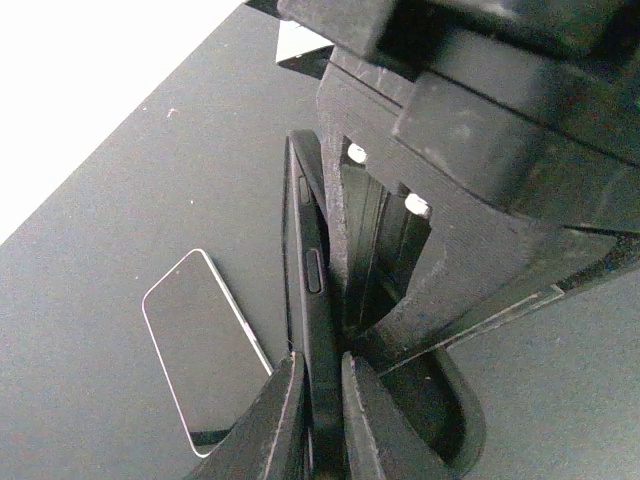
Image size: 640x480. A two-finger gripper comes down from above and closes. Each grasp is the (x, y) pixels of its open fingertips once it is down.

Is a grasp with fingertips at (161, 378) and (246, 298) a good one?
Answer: Yes

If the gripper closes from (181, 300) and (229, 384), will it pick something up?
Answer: No

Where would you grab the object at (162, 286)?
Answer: [[159, 375], [247, 297]]

